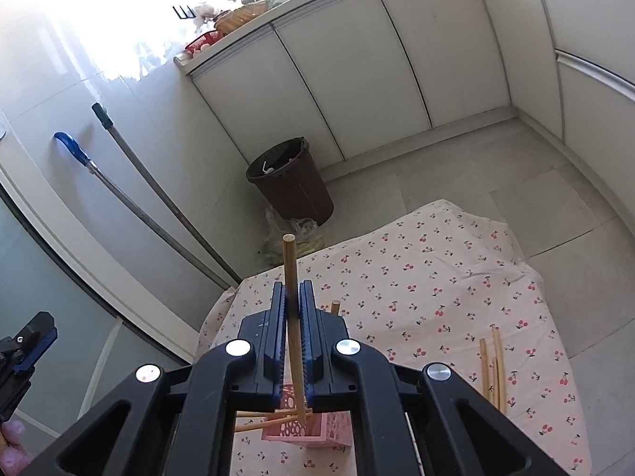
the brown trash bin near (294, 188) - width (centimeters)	21
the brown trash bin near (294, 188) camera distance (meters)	1.01
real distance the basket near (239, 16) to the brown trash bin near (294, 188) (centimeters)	75
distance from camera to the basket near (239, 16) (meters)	0.94
